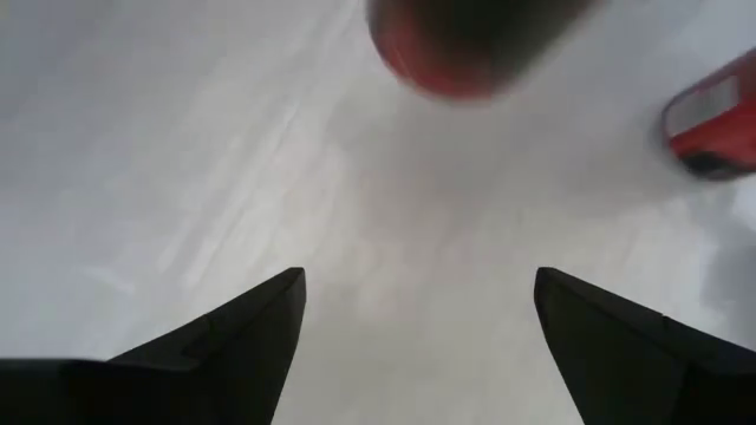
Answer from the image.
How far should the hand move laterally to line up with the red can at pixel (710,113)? 17 cm right.
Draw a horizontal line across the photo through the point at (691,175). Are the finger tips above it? No.
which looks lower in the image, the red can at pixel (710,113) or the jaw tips The jaw tips.
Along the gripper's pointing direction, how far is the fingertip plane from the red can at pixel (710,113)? 12 cm.
